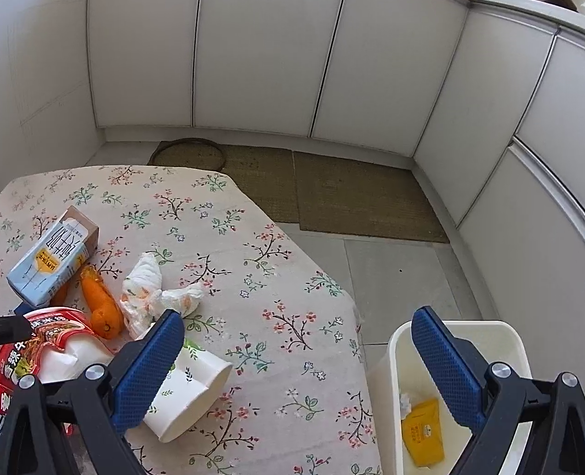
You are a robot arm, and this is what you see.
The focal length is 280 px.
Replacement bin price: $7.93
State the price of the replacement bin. The replacement bin costs $7.93.
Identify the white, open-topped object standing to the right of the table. It is a white bin.
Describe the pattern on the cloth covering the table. Small scattered flowers
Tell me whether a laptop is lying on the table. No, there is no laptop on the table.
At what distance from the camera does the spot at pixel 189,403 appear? 0.166 metres.
